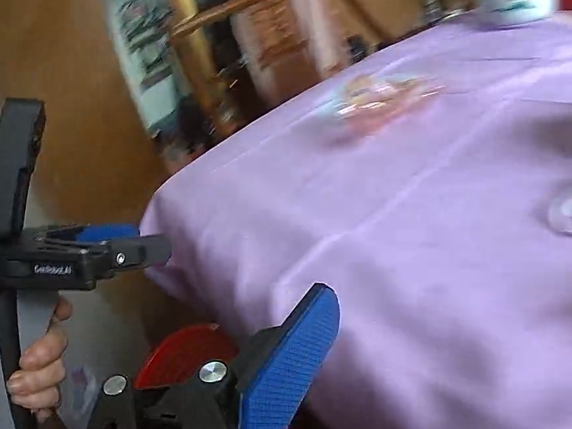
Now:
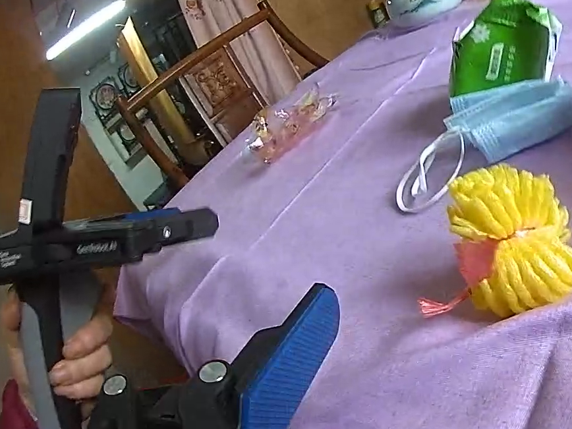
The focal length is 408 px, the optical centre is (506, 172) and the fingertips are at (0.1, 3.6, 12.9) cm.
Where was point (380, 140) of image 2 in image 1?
[506, 145]
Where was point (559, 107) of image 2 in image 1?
out of view
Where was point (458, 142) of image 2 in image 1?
out of view
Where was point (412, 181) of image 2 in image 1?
[563, 201]
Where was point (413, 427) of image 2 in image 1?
out of view
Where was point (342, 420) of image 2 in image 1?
out of view
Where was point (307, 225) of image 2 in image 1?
[435, 220]
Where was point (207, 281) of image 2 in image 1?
[311, 261]
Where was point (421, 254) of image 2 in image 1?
out of view
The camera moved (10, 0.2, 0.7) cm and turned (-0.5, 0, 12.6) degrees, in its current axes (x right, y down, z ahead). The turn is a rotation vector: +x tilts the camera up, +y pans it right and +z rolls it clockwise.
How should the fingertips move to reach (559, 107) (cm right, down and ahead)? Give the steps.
Same point in image 1: out of view, so can't triangulate
Estimated depth ≈ 23.0 cm
Right of the camera = (x − centre x) × depth ÷ focal length = (559 − 506) × 23.0 ÷ 408 = 3.0 cm
Down from the camera = (y − centre y) × depth ÷ focal length = (107 − 172) × 23.0 ÷ 408 = -3.7 cm
Offset = (right, down, depth) − fingertips = (3.0, -3.7, 23.0) − (0.1, 3.6, 12.9) = (2.9, -7.3, 10.1) cm
Between the fingers? no
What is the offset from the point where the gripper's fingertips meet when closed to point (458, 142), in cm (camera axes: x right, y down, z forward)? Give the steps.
Same point in image 1: out of view, so can't triangulate
Estimated depth ≈ 26.9 cm
Right of the camera = (x − centre x) × depth ÷ focal length = (458 − 506) × 26.9 ÷ 408 = -3.2 cm
Down from the camera = (y − centre y) × depth ÷ focal length = (142 − 172) × 26.9 ÷ 408 = -2.0 cm
Offset = (right, down, depth) − fingertips = (-3.2, -2.0, 26.9) − (0.1, 3.6, 12.9) = (-3.3, -5.6, 14.0) cm
Between the fingers? no
